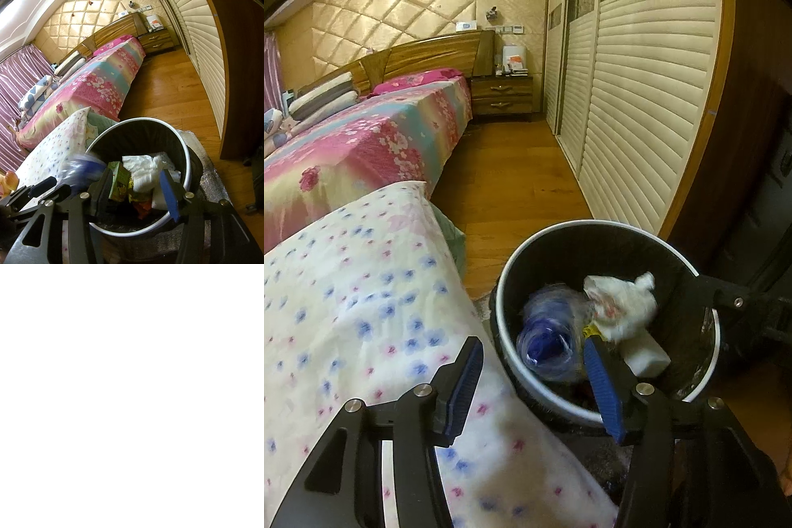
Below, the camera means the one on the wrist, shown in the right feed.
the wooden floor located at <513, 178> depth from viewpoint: 1319 millimeters
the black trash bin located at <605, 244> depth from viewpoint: 302 millimeters
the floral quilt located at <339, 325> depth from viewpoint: 165 millimeters
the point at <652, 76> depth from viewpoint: 463 millimeters
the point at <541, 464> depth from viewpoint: 112 millimeters
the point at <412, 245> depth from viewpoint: 224 millimeters
